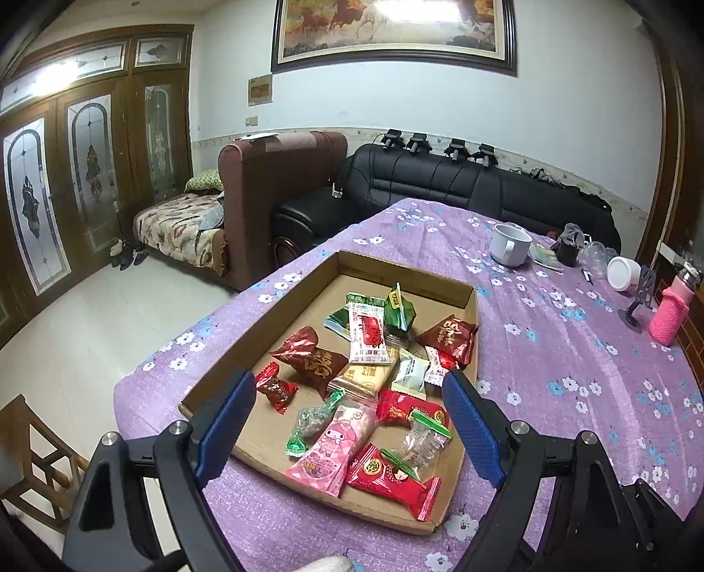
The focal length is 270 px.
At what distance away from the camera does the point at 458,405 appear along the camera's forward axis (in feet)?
0.310

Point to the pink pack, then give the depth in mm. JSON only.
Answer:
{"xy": [334, 449], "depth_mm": 172}

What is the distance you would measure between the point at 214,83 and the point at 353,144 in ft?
6.100

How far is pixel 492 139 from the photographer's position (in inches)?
52.08

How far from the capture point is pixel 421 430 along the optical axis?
0.184m

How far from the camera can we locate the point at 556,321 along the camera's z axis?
1.087 feet

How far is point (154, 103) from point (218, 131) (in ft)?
2.941

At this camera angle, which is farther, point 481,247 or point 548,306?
point 481,247

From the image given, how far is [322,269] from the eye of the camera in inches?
14.33

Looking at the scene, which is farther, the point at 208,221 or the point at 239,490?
the point at 208,221

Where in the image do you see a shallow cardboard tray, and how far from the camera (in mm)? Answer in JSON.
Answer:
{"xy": [259, 334], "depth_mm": 261}

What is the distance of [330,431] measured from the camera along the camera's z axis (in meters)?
0.182

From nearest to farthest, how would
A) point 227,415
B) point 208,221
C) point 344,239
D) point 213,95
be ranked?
point 227,415 < point 344,239 < point 208,221 < point 213,95

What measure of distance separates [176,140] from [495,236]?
3.288 meters

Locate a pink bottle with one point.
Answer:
(670, 312)

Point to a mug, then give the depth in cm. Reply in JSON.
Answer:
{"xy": [507, 245], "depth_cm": 42.7}

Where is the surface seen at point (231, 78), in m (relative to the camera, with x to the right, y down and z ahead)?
(-1.173, -2.181, 1.852)

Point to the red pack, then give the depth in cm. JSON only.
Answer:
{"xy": [390, 478], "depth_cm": 15.6}

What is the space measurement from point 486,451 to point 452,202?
1575 mm

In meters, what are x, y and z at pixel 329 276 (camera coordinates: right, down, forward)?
(-0.028, -0.030, 0.381)

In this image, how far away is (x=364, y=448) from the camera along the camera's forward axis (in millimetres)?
181

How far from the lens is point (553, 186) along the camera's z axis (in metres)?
1.185
